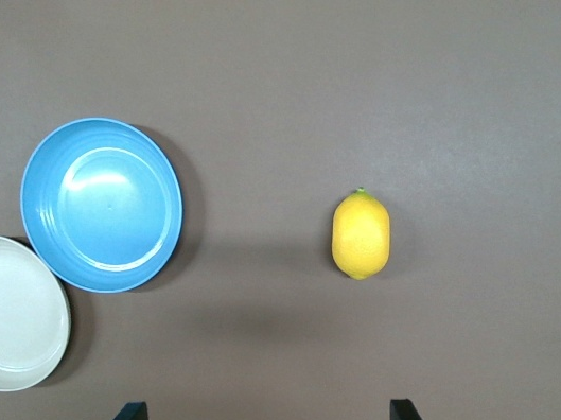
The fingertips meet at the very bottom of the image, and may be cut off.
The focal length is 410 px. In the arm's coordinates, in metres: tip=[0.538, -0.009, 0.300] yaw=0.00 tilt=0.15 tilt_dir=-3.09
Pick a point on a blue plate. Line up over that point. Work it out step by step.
Blue plate: at (100, 186)
Where the gripper would land: (326, 276)
Gap right in the image ≈ -0.261 m
Gap up in the image ≈ 0.104 m
Image right, in the arm's axes = (cos(yaw), sin(yaw)) = (cos(0.00), sin(0.00)) = (1.000, 0.000)
Image up, in the arm's axes = (-sin(yaw), cos(yaw)) = (0.000, 1.000)
Move = gap right * image right + gap up * image up = -0.261 * (1.000, 0.000) + 0.104 * (0.000, 1.000) = (-0.261, 0.104) m
Goal = tip + move = (0.538, -0.009) + (-0.261, 0.104) = (0.277, 0.095) m
Length of the move = sqrt((-0.261)^2 + 0.104^2) = 0.281 m
Lined up to begin with (within 0.02 m)? 0.281 >= 0.02, so no
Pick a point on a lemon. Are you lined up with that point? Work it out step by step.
Lemon: at (362, 217)
Where the gripper would land: (326, 276)
Gap right in the image ≈ 0.039 m
Gap up in the image ≈ 0.066 m
Image right, in the arm's axes = (cos(yaw), sin(yaw)) = (cos(0.00), sin(0.00)) = (1.000, 0.000)
Image up, in the arm's axes = (-sin(yaw), cos(yaw)) = (0.000, 1.000)
Move = gap right * image right + gap up * image up = 0.039 * (1.000, 0.000) + 0.066 * (0.000, 1.000) = (0.039, 0.066) m
Goal = tip + move = (0.538, -0.009) + (0.039, 0.066) = (0.577, 0.057) m
Length of the move = sqrt(0.039^2 + 0.066^2) = 0.077 m
Lined up (within 0.02 m)? 0.077 >= 0.02, so no
